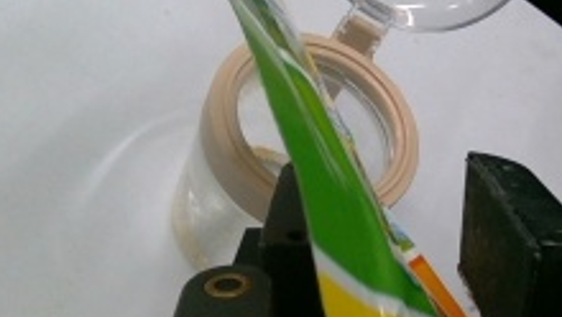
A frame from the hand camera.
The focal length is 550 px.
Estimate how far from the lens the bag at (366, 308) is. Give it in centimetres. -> It's roughly 7.7 centimetres from the lens.
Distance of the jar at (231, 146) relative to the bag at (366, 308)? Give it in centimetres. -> Approximately 11.3 centimetres.
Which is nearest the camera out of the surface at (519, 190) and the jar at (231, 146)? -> The surface at (519, 190) is nearer the lens.
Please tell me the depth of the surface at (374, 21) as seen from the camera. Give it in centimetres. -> Approximately 21.6 centimetres.
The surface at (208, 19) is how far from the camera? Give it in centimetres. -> The camera is 32.7 centimetres from the surface at (208, 19).
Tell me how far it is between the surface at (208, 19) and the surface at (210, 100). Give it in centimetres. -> roughly 14.9 centimetres
